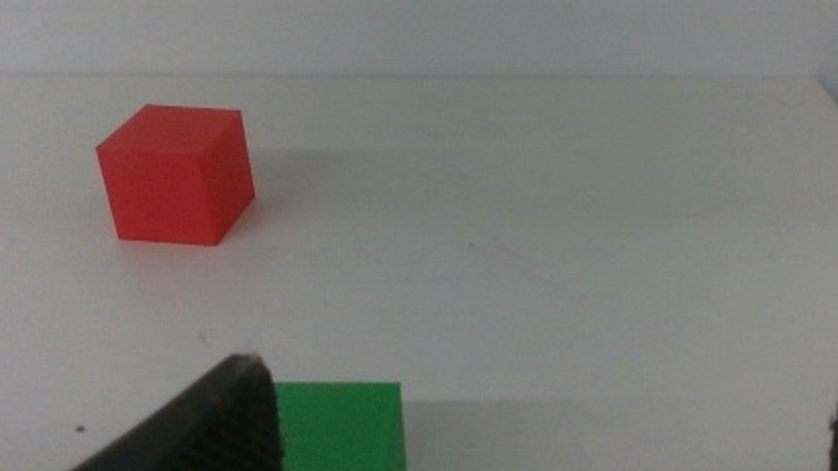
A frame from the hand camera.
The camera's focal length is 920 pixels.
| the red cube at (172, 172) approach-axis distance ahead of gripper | 312 millimeters |
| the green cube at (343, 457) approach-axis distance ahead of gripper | 119 millimeters |
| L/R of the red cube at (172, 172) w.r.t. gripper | left |
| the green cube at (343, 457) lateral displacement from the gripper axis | left: 55 millimeters |
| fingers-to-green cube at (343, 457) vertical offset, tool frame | down: 98 millimeters |
